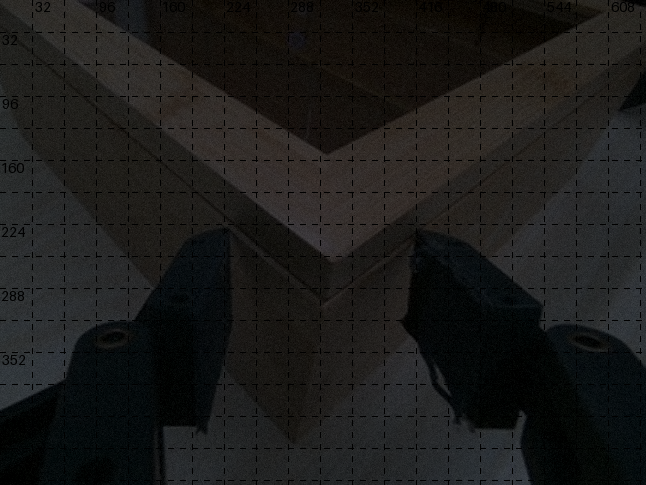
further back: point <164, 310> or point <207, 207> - point <207, 207>
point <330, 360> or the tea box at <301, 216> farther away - point <330, 360>
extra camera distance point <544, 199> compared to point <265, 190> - 14.6 cm
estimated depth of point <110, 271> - 18.2 cm
